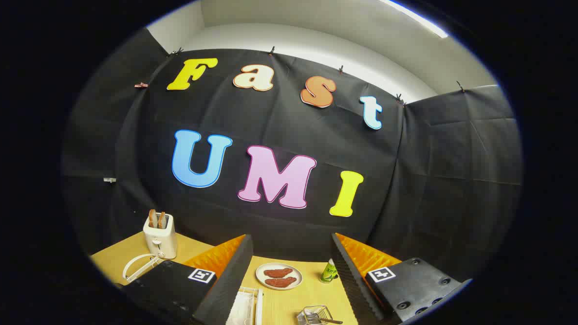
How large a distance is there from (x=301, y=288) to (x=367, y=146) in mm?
921

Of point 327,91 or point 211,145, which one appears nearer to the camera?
point 211,145

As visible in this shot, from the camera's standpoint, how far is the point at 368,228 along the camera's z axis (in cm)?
87.1

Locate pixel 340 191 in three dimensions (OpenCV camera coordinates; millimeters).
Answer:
(282, 181, 837)

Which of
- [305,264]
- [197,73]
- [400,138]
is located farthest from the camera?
[400,138]

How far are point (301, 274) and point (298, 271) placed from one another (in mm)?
29

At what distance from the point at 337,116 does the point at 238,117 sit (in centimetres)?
54.0

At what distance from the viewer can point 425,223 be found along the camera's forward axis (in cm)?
59.9

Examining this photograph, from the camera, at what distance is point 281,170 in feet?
2.583

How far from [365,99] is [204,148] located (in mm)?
1019

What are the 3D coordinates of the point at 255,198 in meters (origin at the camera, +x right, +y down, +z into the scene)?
(-0.166, 0.202, 0.754)

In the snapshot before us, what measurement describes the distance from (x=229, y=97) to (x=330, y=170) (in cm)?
71.2

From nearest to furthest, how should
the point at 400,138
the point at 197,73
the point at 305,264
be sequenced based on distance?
the point at 305,264
the point at 197,73
the point at 400,138

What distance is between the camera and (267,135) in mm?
784

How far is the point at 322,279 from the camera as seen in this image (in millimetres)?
483

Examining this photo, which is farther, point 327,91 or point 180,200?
point 327,91

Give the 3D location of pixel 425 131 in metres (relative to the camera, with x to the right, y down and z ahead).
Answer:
(0.910, -0.263, 0.763)

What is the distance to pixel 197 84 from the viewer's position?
733mm

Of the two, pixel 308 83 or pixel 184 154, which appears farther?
pixel 308 83

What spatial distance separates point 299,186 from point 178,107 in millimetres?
865

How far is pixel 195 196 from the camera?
0.699 meters

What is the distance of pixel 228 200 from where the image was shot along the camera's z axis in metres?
0.729

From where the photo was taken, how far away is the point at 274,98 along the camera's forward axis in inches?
31.62
